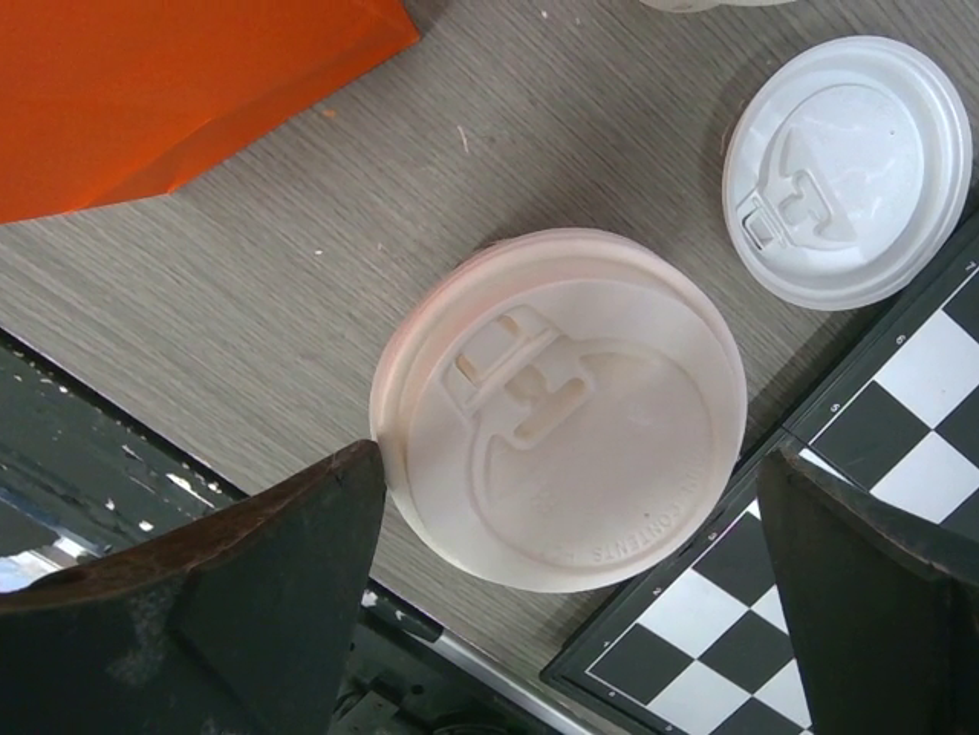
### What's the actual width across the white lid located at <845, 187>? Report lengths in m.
It's about 0.094 meters across.

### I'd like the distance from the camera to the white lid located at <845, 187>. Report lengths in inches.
Maybe 9.6 inches.

